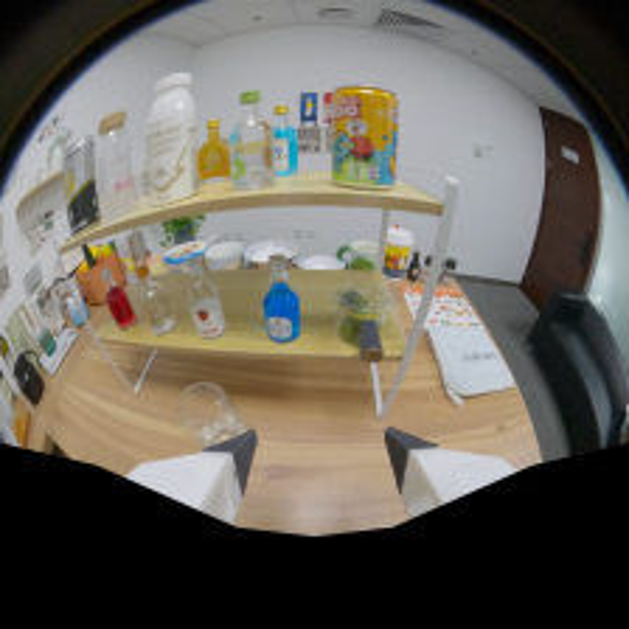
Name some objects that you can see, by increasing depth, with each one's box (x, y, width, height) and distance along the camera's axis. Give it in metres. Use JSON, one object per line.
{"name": "yellow beverage can", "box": [331, 87, 68, 101], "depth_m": 0.134}
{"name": "clear glass bottle", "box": [230, 90, 45, 101], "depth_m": 0.163}
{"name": "blue liquid bottle", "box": [272, 107, 26, 70], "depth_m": 0.227}
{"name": "clear glass bottle", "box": [197, 121, 33, 62], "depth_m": 0.248}
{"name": "glass pot with handle", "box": [337, 284, 56, 78], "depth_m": 0.249}
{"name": "clear glass bottle", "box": [188, 264, 39, 76], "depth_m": 0.251}
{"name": "blue liquid bottle", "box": [264, 256, 36, 87], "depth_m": 0.251}
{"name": "clear glass bottle", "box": [138, 264, 39, 73], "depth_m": 0.263}
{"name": "red liquid bottle", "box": [101, 270, 34, 59], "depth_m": 0.273}
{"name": "clear drinking glass", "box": [177, 382, 70, 64], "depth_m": 0.285}
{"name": "two-tier wooden shelf rack", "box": [59, 171, 399, 247], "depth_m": 0.372}
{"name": "white drawstring bag", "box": [427, 326, 87, 78], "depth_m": 0.423}
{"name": "green potted plant", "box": [160, 213, 45, 34], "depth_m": 1.258}

